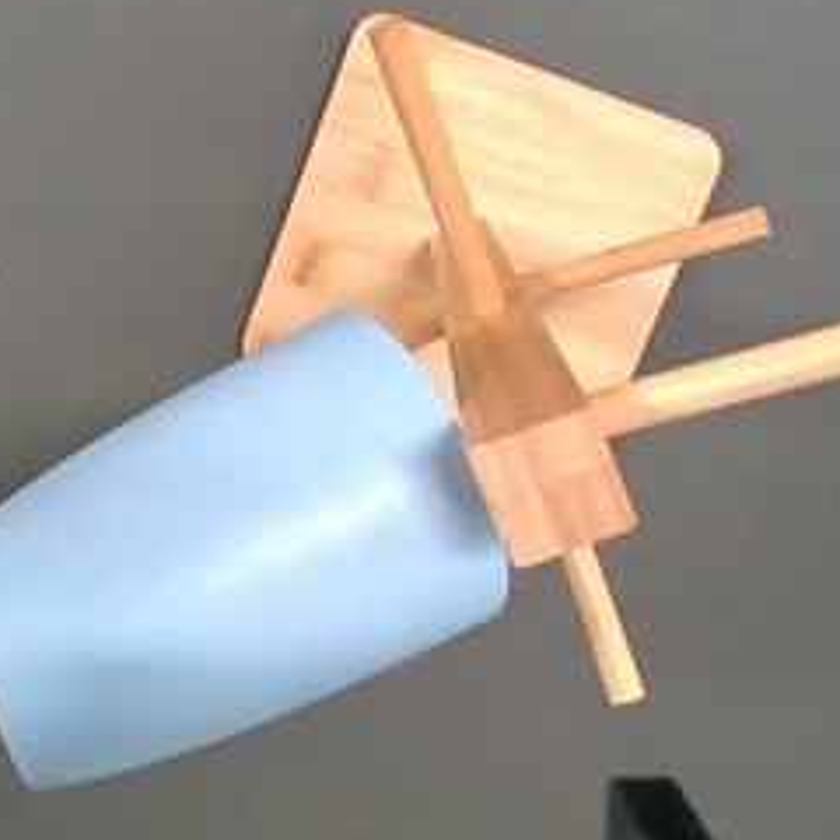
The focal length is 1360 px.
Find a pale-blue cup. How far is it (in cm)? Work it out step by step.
Position in the image: (274, 537)
Edges: (145, 413), (292, 707)
Size in pixels = sqrt((292 - 145)^2 + (707 - 413)^2) = 329 px
Actual size ≈ 6.9 cm
Depth = focal length * actual size / size in pixels = 1360 * 6.9 / 329 = 28.5 cm
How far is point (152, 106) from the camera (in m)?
0.581
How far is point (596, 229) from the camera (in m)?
0.561
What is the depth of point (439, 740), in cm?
62.0
